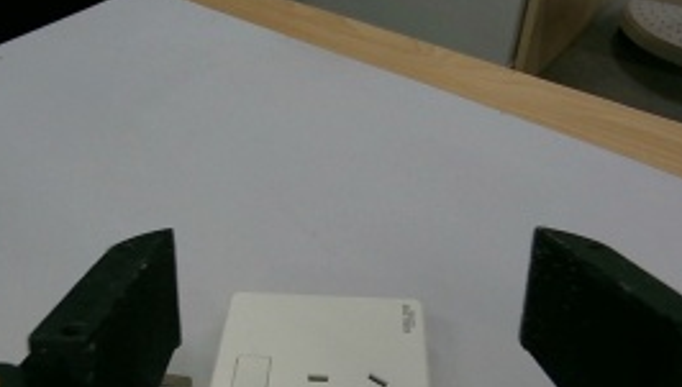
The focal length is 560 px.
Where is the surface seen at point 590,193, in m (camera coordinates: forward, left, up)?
(0.336, -0.145, -0.001)

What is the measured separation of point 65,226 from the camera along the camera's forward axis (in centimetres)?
31.2

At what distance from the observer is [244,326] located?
23.2 cm

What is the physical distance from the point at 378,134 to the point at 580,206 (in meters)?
0.133

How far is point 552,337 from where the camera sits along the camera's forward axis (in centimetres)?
9.7

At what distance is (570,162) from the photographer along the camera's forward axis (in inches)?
14.11

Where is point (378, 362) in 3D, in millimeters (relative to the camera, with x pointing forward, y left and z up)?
(219, -14, -67)

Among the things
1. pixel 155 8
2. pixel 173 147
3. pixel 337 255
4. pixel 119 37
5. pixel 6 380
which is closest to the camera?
pixel 6 380

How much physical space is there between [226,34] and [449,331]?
13.85 inches

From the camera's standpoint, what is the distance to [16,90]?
42.9cm

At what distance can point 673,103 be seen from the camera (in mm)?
1493

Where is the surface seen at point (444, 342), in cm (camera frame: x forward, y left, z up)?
(25.6, -4.7, -6.9)

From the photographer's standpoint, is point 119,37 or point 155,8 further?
point 155,8

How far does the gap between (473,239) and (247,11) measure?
38.5cm

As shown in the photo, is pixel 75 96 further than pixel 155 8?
No

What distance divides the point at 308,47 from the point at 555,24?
128.4cm

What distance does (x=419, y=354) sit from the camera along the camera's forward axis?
0.729 ft

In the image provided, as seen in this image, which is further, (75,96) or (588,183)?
(75,96)

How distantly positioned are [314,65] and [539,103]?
0.585ft

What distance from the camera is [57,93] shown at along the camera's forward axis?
0.426 meters

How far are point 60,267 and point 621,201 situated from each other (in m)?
0.317

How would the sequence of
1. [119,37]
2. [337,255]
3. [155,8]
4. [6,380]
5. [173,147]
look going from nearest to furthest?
[6,380], [337,255], [173,147], [119,37], [155,8]

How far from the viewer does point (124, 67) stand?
0.456 meters
